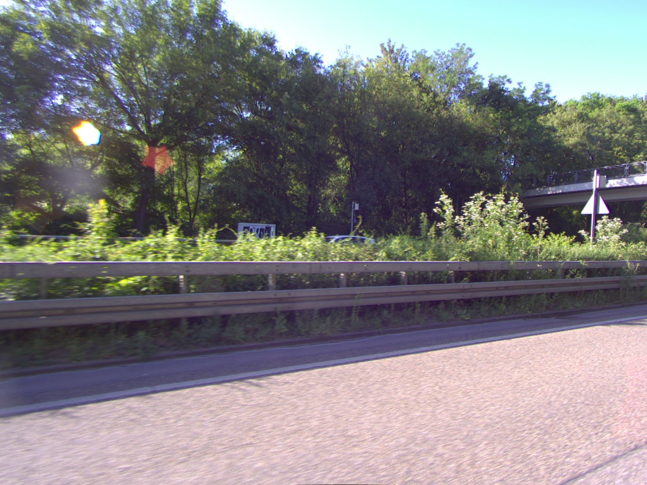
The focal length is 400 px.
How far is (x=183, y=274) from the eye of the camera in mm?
5919

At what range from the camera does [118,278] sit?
5.78 metres

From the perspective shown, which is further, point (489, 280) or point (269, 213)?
point (269, 213)

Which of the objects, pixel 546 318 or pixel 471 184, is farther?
pixel 471 184

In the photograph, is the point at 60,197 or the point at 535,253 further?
the point at 60,197

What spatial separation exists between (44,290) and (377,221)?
27.6 metres

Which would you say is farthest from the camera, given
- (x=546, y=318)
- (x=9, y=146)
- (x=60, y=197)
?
(x=60, y=197)

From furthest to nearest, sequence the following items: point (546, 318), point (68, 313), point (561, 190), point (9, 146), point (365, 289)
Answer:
point (561, 190) → point (9, 146) → point (546, 318) → point (365, 289) → point (68, 313)

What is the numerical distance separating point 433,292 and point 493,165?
26.2m

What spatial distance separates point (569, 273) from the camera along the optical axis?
10.7m

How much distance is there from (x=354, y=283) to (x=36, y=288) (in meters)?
4.93

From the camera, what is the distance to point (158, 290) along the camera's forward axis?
232 inches

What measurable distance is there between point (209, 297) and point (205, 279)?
0.70 m

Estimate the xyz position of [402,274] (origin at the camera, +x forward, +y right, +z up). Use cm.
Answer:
(779, 157, -61)

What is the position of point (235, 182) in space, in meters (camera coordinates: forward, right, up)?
(23.50, -5.12, 3.36)

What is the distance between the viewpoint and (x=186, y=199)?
30770mm

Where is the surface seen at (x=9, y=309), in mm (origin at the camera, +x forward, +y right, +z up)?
(4611, -3475, -717)

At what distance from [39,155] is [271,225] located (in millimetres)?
14762

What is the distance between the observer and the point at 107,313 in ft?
16.5

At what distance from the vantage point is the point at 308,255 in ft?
23.4

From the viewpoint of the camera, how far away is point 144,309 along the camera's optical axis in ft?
17.2

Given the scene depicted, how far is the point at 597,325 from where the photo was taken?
24.5 ft

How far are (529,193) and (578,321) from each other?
3052 centimetres
